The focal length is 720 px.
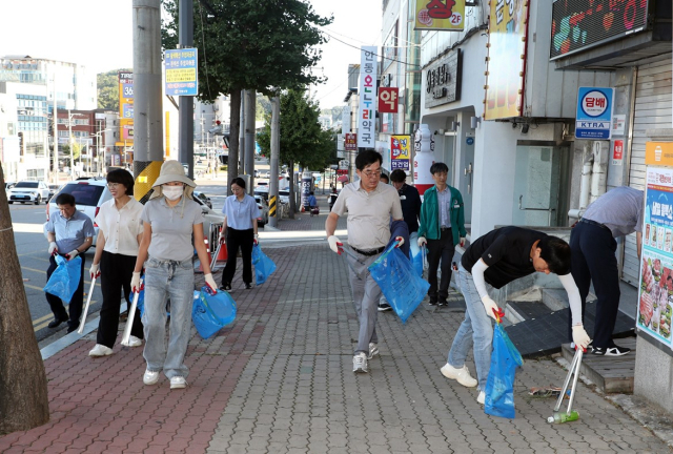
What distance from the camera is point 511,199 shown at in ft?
49.2

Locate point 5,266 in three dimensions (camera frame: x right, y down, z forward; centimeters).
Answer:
(-222, 26, 484)

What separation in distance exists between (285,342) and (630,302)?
13.0ft

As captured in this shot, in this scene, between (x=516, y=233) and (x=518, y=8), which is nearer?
(x=516, y=233)

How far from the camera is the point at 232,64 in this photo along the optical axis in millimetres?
18500

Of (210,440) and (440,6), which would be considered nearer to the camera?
(210,440)

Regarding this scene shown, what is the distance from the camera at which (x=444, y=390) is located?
19.3 feet

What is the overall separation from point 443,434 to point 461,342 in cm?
119

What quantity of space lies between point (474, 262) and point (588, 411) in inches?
53.9

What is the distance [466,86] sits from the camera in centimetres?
1702

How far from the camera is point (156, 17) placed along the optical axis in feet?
29.9

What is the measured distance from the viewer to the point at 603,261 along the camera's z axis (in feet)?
20.3

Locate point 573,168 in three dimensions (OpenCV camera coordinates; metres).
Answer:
(3.97, -0.98, 12.06)

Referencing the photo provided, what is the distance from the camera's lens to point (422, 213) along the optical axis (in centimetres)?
934

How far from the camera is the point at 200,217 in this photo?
6.06 metres

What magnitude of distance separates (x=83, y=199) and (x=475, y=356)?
40.7ft

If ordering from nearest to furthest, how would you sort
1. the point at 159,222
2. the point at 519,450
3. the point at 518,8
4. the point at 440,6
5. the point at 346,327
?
1. the point at 519,450
2. the point at 159,222
3. the point at 346,327
4. the point at 518,8
5. the point at 440,6

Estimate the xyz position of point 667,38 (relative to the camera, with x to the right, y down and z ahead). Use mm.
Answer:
(3382, -1930, 7359)

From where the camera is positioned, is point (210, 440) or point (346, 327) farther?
point (346, 327)

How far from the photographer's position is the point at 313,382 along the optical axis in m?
6.10

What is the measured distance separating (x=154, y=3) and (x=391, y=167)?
1263 cm

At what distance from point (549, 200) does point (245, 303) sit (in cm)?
725

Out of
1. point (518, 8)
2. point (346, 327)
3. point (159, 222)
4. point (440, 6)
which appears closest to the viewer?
point (159, 222)
